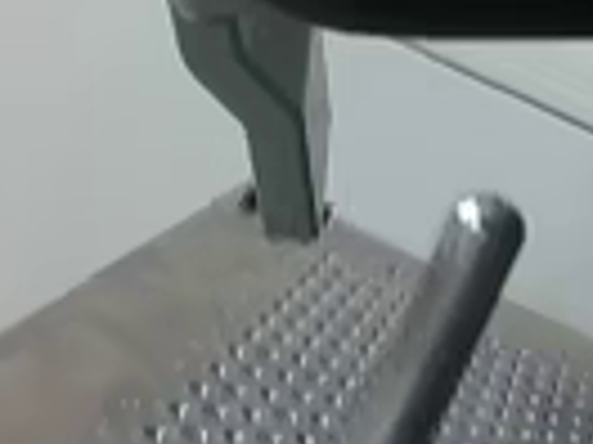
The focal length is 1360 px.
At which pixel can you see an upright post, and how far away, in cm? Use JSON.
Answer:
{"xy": [429, 370], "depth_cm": 20.0}

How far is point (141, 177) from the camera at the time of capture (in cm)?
121.8

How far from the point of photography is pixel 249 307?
0.551 meters

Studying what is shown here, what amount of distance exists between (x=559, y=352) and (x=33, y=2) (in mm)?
710

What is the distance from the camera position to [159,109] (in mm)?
1199

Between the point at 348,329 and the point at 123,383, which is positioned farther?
the point at 348,329

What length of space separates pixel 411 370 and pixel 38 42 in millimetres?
1056

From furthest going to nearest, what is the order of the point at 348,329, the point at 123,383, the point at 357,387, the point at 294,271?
the point at 294,271, the point at 348,329, the point at 357,387, the point at 123,383

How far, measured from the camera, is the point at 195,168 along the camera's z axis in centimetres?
120.3

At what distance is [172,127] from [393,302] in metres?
0.609

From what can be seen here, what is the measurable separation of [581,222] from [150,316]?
26.43 inches

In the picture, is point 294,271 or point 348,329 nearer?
point 348,329

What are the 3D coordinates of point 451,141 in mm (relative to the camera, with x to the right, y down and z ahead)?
(128, -67, 1129)

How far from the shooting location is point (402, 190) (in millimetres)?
1151

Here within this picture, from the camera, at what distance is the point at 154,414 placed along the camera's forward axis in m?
0.443

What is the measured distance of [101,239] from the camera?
4.076 ft

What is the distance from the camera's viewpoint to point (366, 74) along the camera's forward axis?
1136mm

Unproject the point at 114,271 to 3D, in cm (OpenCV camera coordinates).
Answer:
(-6.8, 1.8, 53.3)
